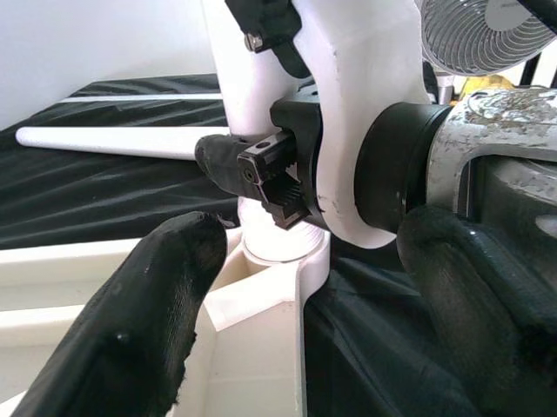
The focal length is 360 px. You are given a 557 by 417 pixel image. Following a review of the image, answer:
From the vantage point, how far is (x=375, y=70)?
4.11 inches

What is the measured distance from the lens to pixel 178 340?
0.219 ft

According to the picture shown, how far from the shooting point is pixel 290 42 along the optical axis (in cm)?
10.7

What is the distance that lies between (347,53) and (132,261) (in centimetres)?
7.7

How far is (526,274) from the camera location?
0.199 feet

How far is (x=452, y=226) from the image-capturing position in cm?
7.4

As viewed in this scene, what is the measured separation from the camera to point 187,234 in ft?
0.272

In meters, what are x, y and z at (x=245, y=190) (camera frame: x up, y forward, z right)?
(0.008, 0.148, -0.015)

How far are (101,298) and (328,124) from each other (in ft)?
0.254

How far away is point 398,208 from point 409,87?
42mm

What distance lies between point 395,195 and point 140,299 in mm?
73

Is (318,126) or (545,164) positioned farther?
(318,126)

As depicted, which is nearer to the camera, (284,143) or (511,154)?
(511,154)

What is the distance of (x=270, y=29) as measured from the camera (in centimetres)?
10.5

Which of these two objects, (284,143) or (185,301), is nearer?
(185,301)

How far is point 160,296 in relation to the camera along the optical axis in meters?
0.064

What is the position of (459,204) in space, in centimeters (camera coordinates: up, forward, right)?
(0.1, 9.4, 4.7)

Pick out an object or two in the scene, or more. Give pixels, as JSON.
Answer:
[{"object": "fan", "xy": [487, 36]}]
